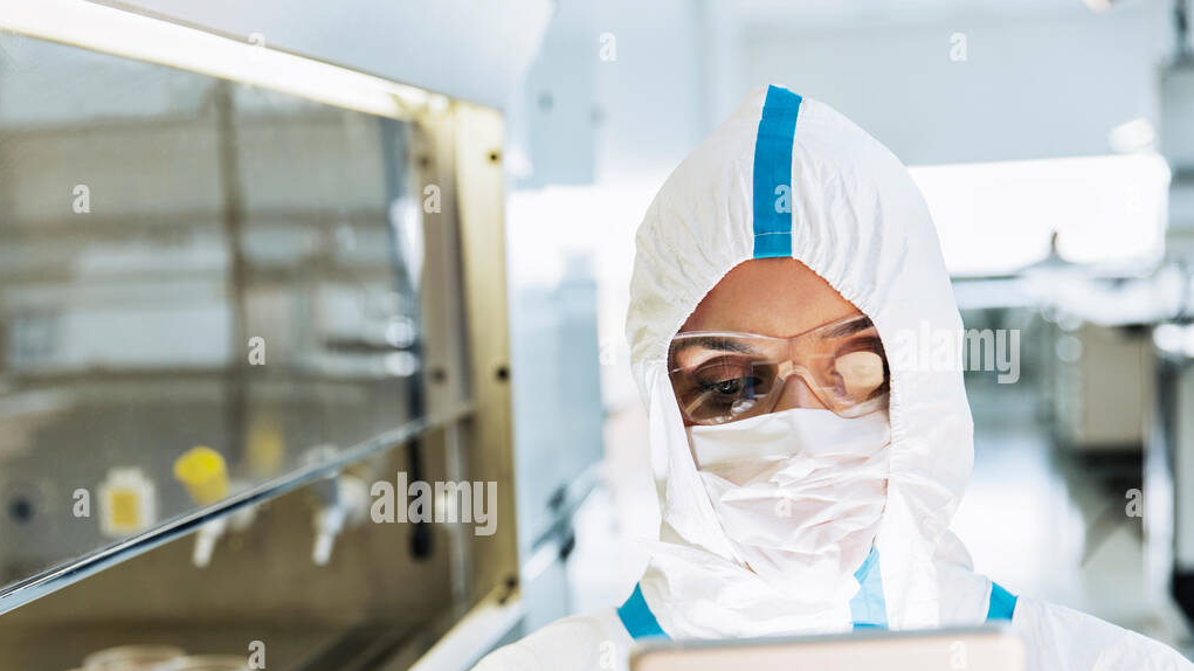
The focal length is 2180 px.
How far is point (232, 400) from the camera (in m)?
1.909
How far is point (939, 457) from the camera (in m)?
1.200
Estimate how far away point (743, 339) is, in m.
1.236
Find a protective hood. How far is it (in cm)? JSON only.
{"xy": [876, 272], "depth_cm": 119.6}
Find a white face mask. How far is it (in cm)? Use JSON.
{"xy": [798, 490], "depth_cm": 122.1}
